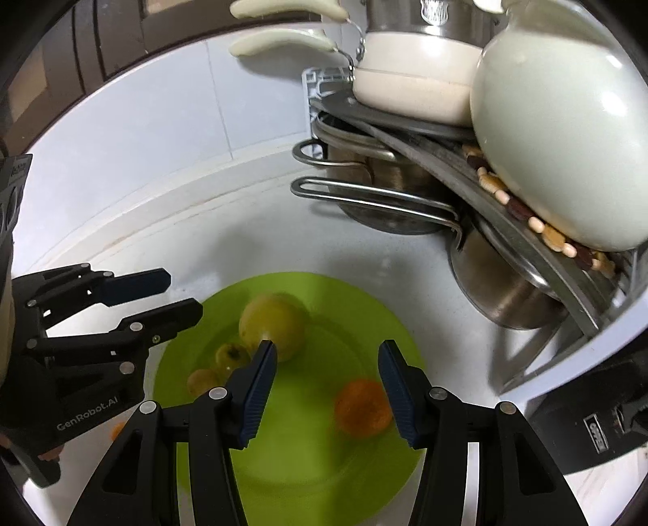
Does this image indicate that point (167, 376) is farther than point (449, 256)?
No

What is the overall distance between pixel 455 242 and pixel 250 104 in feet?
1.038

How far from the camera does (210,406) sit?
0.217 feet

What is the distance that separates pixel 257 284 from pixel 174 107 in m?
0.274

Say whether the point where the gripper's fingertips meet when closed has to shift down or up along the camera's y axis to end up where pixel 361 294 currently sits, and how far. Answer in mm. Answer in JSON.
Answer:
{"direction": "up", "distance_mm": 22}

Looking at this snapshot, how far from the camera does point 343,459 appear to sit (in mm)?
140

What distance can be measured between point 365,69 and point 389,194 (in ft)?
0.426

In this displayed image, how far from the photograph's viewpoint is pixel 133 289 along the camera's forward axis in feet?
0.413

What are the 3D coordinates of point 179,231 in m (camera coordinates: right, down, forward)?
(-0.211, -0.066, 0.306)

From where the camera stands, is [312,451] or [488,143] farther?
[312,451]

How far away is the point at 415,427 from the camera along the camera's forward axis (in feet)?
0.200

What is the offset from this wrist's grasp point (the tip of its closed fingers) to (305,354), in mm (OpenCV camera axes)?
(-19, 25, 64)

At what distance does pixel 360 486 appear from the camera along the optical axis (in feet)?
0.397

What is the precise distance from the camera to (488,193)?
119 millimetres

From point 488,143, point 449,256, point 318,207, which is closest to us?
point 488,143

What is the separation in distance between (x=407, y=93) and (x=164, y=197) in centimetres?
34.9

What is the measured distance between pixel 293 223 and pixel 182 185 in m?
0.188

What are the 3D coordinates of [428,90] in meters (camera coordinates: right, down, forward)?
(0.082, -0.153, 0.149)

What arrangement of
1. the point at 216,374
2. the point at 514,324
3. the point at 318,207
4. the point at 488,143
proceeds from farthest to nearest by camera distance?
1. the point at 318,207
2. the point at 514,324
3. the point at 216,374
4. the point at 488,143

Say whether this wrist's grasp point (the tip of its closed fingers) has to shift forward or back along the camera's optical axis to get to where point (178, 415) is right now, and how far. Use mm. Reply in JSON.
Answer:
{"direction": "back", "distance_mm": 65}

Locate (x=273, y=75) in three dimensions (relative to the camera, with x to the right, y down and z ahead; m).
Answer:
(-0.074, -0.277, 0.252)

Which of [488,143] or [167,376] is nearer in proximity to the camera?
[488,143]

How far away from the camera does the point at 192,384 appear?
155 mm

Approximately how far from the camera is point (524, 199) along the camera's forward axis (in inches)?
3.95

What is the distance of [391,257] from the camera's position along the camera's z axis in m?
0.259

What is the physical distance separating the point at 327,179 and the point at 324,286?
0.101m

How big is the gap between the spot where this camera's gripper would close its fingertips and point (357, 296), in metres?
0.084
